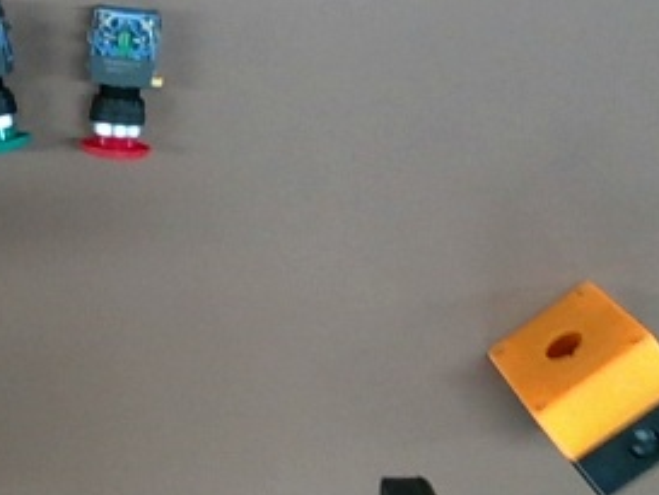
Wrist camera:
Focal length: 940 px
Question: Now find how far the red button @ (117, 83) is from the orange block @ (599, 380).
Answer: about 287 millimetres

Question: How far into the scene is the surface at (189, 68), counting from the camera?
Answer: about 490 millimetres

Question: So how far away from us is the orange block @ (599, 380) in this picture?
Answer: about 509 millimetres

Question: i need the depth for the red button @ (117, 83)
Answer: about 458 millimetres

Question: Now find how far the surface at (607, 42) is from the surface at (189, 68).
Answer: about 223 millimetres

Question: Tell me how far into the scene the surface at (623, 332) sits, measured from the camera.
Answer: about 520 millimetres

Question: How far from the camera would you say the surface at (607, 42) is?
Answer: about 521 millimetres

